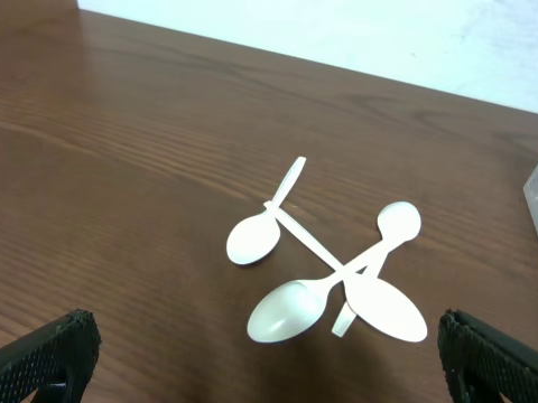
how far from the white spoon near 253,239 are the gripper tips right now
Report lengths in m. No need to be exact. Answer: Approx. 0.19 m.
